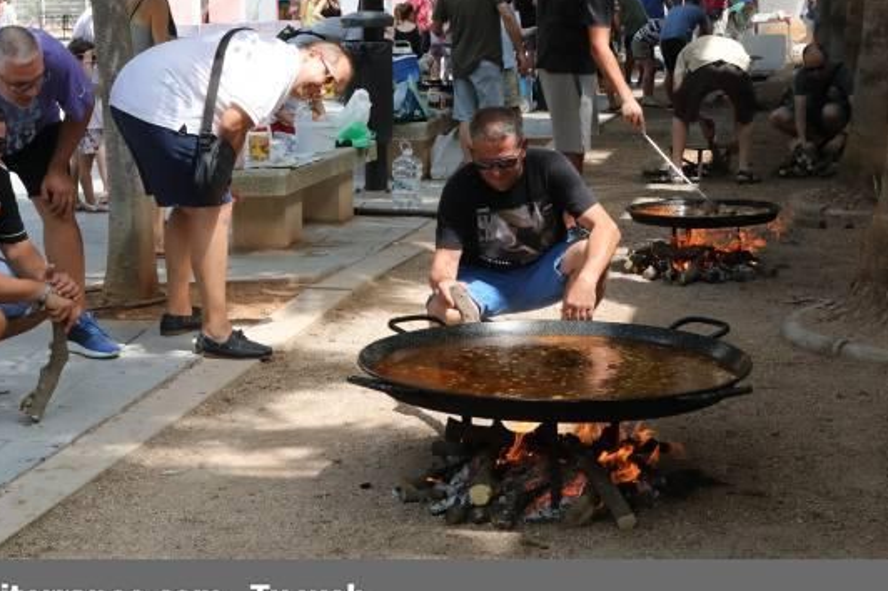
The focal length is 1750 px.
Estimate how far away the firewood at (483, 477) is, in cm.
536.1
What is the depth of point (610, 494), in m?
5.238
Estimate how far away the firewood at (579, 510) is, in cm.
521.5
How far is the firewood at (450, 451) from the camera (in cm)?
566.0
